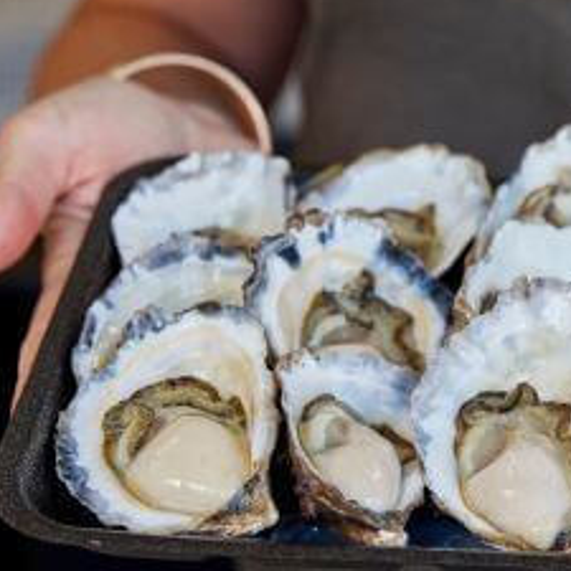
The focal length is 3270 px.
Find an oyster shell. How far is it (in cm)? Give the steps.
Location: (518, 420)
Edges: (508, 546), (529, 282)
Apparent size = sqrt((529 - 508)^2 + (546 - 282)^2) = 265 px
True size ≈ 7.5 cm
Depth = focal length * true size / apparent size = 3270 * 7.5 / 265 = 92.5 cm
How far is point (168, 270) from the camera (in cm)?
98.2
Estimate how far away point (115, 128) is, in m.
1.08
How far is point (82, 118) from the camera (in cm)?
106.9
